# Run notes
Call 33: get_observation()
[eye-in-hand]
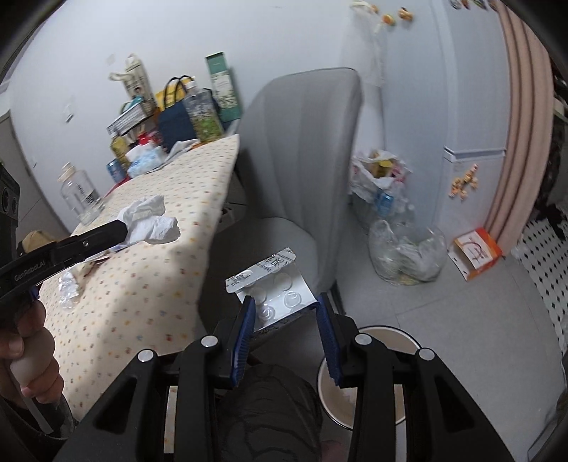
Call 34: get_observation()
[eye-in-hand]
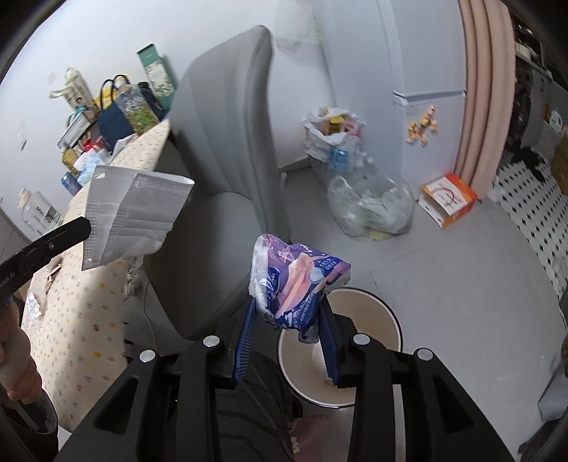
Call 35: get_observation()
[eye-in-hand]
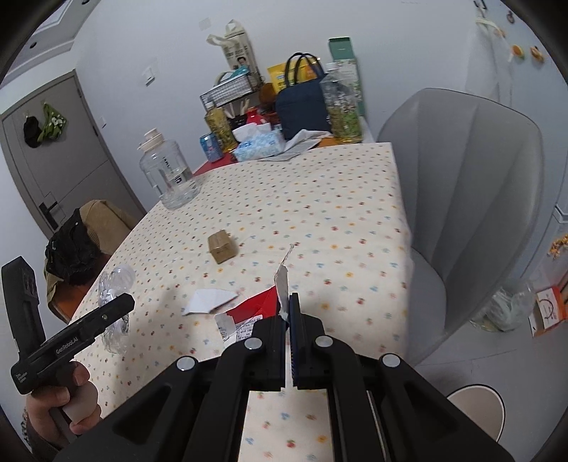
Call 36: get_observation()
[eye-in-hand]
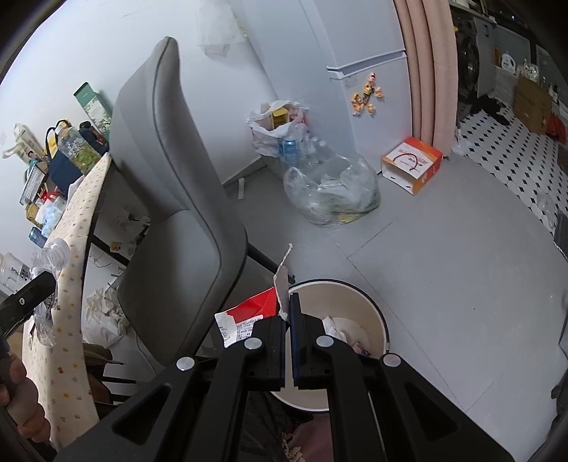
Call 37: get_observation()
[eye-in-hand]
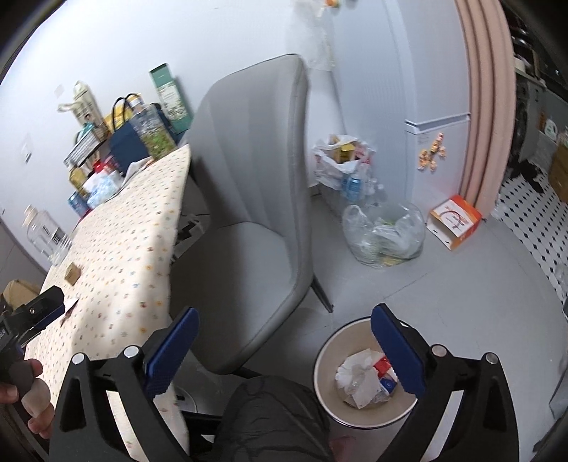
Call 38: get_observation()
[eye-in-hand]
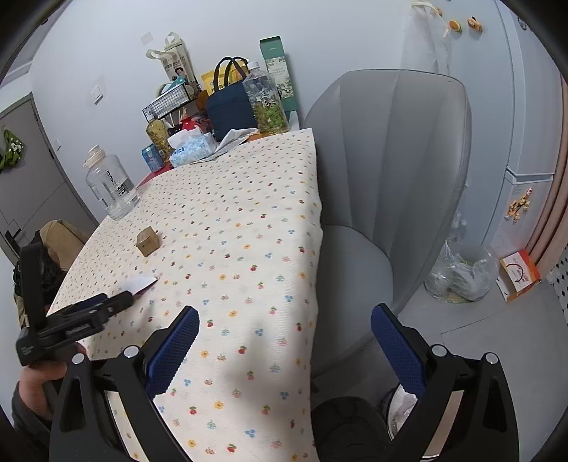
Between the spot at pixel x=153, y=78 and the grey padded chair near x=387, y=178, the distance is 1129 millimetres.
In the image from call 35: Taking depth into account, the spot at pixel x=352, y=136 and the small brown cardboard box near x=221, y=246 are 450 millimetres apart.
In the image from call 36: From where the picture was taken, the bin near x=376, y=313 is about 323 millimetres away.
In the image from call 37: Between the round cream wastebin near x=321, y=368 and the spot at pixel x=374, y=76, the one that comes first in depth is the round cream wastebin near x=321, y=368.
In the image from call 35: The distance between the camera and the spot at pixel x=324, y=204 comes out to 351 millimetres.
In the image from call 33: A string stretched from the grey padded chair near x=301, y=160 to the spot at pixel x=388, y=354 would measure 540 millimetres.
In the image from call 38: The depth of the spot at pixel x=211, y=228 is 306 millimetres.
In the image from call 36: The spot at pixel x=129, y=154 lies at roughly 487 millimetres from the camera.
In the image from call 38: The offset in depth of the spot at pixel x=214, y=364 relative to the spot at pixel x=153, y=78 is -534 millimetres.
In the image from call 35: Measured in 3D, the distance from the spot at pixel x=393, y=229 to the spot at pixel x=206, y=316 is 272 millimetres.
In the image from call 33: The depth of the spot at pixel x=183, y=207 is 347 millimetres.
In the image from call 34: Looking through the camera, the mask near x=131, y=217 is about 142 millimetres away.
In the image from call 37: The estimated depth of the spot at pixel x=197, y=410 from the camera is 697 millimetres.
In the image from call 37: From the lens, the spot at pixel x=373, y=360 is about 540 millimetres away.
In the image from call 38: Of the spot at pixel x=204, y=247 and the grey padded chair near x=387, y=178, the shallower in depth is the spot at pixel x=204, y=247.
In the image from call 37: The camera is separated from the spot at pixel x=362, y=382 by 494 millimetres.
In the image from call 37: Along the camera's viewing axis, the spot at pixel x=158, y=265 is 263 millimetres out.
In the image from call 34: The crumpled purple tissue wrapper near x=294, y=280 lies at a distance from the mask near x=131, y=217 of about 136 millimetres.
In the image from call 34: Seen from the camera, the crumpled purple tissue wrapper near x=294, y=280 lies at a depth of 115 millimetres.
